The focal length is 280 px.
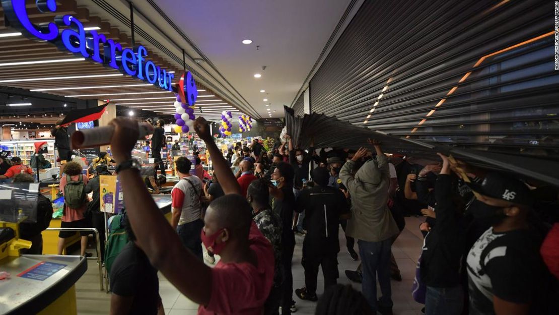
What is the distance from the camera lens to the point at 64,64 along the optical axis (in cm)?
642

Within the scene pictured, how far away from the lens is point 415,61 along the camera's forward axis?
2412 millimetres

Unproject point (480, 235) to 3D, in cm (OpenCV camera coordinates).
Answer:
(127, 49, 177)

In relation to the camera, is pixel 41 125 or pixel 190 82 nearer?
pixel 190 82

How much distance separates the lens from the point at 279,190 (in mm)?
2992

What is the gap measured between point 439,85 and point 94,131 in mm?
2152

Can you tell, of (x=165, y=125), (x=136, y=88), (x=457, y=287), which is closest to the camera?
(x=457, y=287)

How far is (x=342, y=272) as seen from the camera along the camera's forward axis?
396 cm

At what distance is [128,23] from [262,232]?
4.36 metres

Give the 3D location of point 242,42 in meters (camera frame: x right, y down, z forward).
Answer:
(-0.76, -2.37, 5.76)

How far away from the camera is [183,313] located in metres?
3.14

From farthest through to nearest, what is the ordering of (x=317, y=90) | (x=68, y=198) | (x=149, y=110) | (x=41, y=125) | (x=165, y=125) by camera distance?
(x=41, y=125) > (x=165, y=125) > (x=149, y=110) > (x=317, y=90) > (x=68, y=198)

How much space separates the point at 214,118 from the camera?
24906mm

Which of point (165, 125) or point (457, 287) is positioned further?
point (165, 125)

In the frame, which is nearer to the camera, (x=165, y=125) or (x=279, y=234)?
(x=279, y=234)

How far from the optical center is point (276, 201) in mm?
3344

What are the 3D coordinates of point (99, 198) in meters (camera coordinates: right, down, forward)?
(-2.73, 0.63, 4.25)

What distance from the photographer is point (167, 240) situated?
803 millimetres

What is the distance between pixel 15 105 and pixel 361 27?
19.2 m

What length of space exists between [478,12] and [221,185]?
1816mm

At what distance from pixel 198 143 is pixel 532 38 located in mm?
12641

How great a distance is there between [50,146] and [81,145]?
53.2 feet

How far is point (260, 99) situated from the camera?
1471 cm
